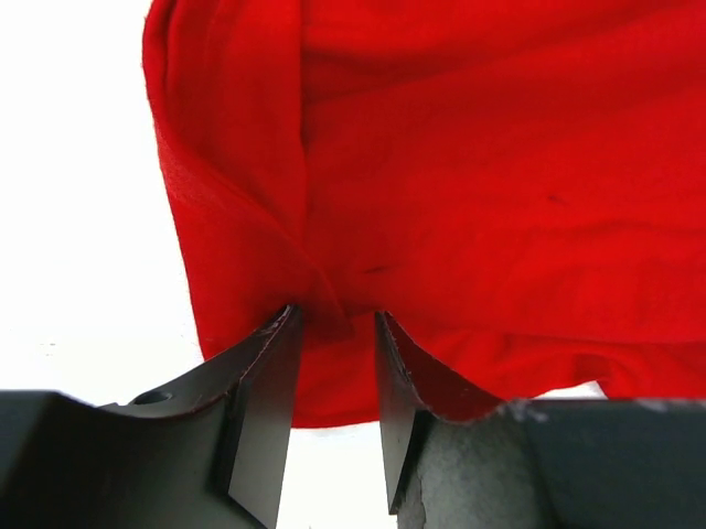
Query: Range to the surface at (72, 23)?
Result: 11.8 centimeters.
Query: Compute the depth of the surface at (645, 89) in camera coordinates.
Result: 14.5 centimeters.
Query: Does the surface at (266, 507) or the surface at (32, 265) sit farther from the camera?
Result: The surface at (32, 265).
